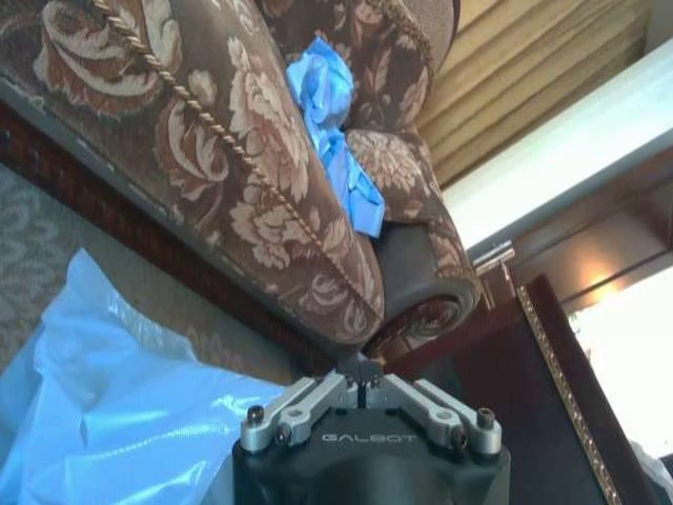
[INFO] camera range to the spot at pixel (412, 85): 1.4 m
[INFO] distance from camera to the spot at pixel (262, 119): 0.7 m
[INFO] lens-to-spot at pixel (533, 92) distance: 2.7 m
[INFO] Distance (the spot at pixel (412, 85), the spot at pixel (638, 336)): 2.3 m
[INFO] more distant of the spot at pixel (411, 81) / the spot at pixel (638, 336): The spot at pixel (638, 336)
